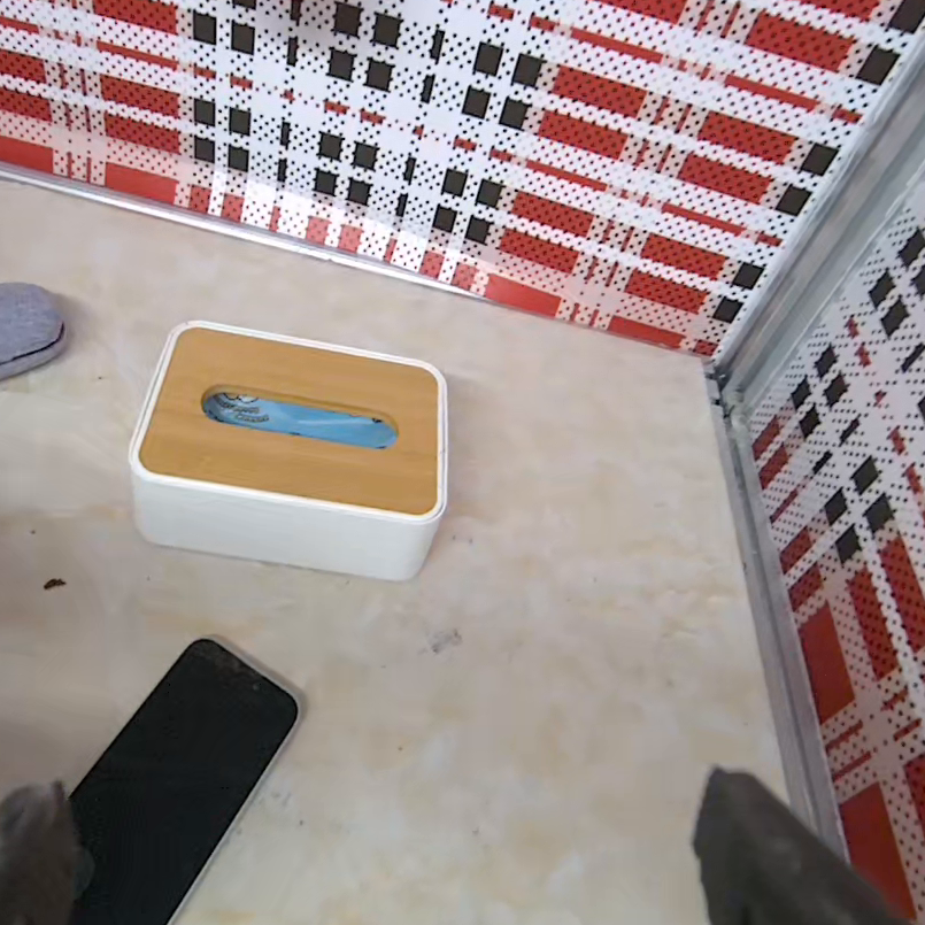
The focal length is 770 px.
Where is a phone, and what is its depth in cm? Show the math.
Location: (163, 792)
Opposite edges: (82, 780), (207, 860)
Apparent span = √((207 − 82)² + (860 − 780)²) = 148 px
True span ≈ 6.9 cm
Distance = focal length × true span ÷ apparent span = 770 × 6.9 ÷ 148 = 35.9 cm
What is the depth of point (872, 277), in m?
0.567
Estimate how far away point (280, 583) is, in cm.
46.0
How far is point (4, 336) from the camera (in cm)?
49.7
